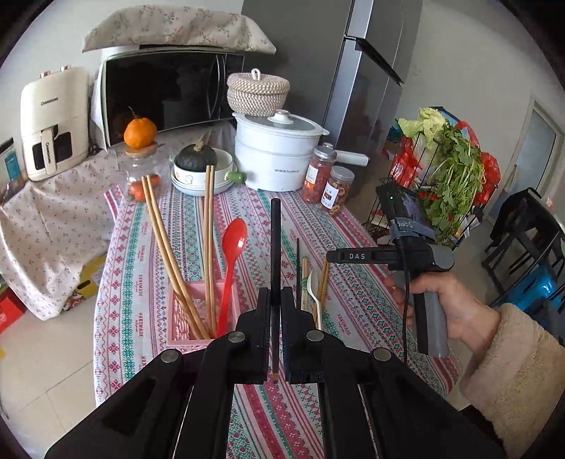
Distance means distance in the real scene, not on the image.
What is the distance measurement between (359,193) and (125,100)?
137.9 cm

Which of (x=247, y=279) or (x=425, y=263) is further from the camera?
(x=247, y=279)

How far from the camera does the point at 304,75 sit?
62.4 centimetres

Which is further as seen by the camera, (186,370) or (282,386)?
(282,386)

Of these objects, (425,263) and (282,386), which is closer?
(425,263)

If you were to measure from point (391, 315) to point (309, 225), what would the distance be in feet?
0.899

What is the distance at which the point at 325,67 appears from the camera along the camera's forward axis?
561mm

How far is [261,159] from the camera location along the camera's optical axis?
1.636 feet

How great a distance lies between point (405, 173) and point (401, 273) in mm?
431

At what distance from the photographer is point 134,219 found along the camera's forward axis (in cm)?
41.1

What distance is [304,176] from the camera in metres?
0.563

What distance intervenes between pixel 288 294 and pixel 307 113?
0.776 meters

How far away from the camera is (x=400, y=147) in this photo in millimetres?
511

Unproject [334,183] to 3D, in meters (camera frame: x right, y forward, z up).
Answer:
(0.138, 0.487, 0.130)

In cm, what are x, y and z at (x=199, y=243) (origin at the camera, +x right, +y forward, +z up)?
(-14.9, 40.2, -1.0)

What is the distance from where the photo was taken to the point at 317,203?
572 millimetres

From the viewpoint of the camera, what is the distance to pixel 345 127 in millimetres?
674

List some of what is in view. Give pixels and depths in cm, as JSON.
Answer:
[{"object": "patterned tablecloth", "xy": [353, 300], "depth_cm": 36.5}, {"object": "thin black chopstick", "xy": [275, 246], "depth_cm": 13.8}, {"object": "red plastic spoon", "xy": [231, 268], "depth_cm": 23.5}, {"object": "pink perforated plastic basket", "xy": [180, 319], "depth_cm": 21.6}]
